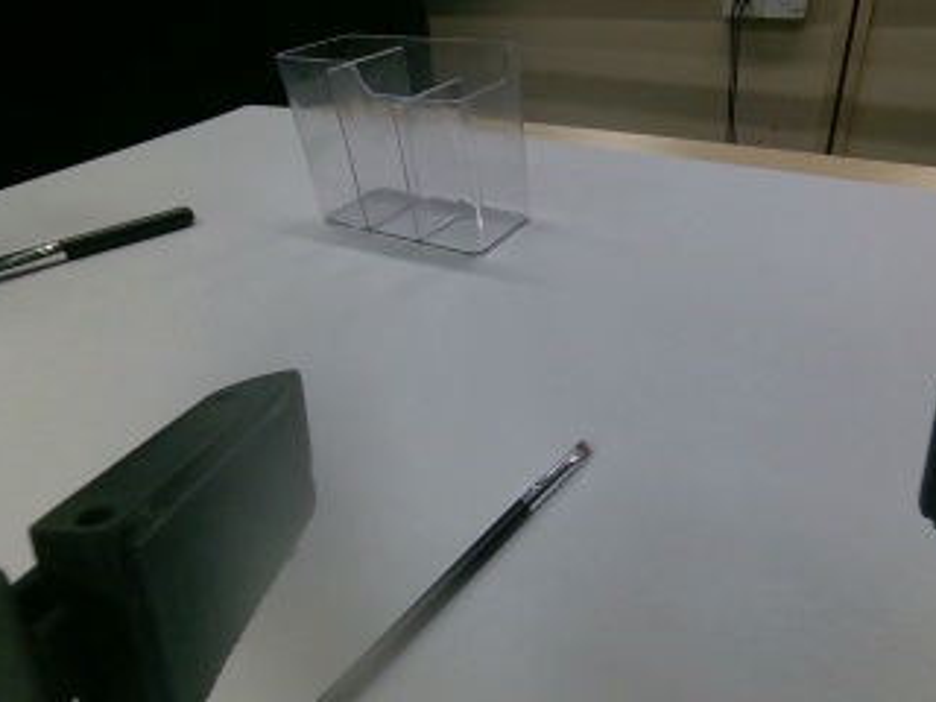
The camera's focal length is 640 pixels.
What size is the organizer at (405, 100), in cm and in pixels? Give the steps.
Actual size ≈ 13.2 cm
Edge pixels: (302, 144), (522, 144)
Size in pixels = 522 − 302 = 220 px
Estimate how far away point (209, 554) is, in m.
0.065
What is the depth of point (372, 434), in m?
0.243
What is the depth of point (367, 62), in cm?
35.4
